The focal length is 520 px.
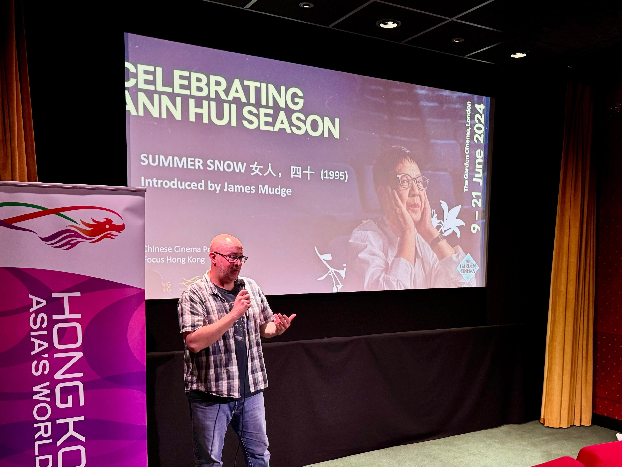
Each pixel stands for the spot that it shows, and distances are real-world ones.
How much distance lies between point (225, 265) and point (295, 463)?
1701mm

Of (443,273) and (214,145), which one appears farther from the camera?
(443,273)

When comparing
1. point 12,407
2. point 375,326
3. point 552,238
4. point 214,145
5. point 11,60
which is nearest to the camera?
point 12,407

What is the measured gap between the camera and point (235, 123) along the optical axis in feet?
11.1

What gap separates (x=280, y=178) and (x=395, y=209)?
97cm

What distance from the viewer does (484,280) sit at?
174 inches

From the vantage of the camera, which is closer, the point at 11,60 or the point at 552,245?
the point at 11,60

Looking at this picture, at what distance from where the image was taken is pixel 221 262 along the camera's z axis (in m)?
2.53

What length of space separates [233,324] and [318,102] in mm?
1886

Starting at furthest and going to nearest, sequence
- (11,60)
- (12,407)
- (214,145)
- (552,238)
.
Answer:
(552,238) → (214,145) → (11,60) → (12,407)

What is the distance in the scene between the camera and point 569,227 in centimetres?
440

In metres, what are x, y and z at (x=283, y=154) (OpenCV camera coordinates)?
(-0.19, -0.53, 3.56)

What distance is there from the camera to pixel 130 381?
2348 mm

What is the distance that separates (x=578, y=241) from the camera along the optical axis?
4406mm

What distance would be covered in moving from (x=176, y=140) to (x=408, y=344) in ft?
7.27

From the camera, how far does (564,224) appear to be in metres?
4.39

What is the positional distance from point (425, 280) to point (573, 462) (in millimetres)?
2683

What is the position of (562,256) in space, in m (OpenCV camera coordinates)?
(2.11, 0.20, 4.39)

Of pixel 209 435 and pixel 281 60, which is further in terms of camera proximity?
pixel 281 60

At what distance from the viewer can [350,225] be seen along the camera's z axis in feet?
12.5

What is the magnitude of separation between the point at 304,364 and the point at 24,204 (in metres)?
2.04

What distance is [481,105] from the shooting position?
4402 millimetres

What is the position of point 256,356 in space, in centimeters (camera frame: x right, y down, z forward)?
(-27, 61, 262)
